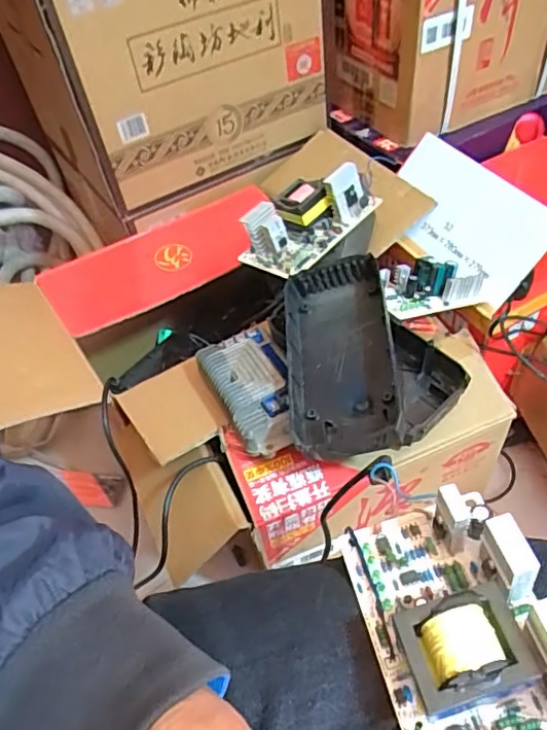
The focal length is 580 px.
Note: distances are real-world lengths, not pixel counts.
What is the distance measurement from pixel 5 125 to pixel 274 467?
2.829 feet

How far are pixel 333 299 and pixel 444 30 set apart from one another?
442 mm

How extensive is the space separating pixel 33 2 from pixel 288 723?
0.75 m

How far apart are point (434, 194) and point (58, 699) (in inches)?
30.06

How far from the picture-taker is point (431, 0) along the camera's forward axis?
2.525 ft

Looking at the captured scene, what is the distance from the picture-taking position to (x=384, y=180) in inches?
33.26

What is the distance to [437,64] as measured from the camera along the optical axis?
0.85 metres

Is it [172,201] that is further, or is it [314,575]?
[172,201]

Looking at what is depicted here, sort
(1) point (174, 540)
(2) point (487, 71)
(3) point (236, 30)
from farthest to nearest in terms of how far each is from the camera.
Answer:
1. (2) point (487, 71)
2. (3) point (236, 30)
3. (1) point (174, 540)

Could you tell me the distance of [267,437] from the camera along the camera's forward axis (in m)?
0.58

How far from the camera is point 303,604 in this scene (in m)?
0.32

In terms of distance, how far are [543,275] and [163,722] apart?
0.72 meters

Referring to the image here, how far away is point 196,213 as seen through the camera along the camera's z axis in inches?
36.85

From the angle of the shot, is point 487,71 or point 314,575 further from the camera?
point 487,71

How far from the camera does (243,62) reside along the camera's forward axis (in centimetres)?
85.3

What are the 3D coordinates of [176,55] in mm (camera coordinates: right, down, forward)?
(-121, -390, 793)

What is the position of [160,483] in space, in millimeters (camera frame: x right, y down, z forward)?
(-126, 135, 661)

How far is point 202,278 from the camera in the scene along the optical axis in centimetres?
87.9

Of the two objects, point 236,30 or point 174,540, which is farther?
point 236,30

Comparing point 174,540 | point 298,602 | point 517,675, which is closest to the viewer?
point 517,675

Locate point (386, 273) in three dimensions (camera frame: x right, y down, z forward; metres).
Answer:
(0.138, -0.109, 0.710)

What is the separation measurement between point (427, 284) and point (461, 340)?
3.90 inches

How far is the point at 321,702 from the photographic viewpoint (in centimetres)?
28.6
